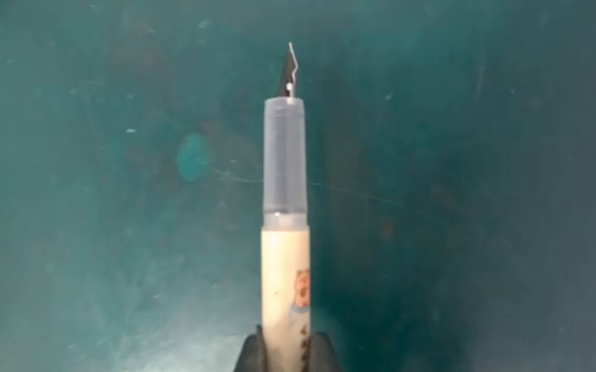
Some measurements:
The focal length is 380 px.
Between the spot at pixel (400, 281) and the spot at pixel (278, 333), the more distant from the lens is the spot at pixel (400, 281).
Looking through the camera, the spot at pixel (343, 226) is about 11.6 cm away.
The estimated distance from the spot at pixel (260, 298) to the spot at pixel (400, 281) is 4.2 cm.
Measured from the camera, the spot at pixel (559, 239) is 10.4 cm away.
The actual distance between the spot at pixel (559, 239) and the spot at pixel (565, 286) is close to 1.1 cm.
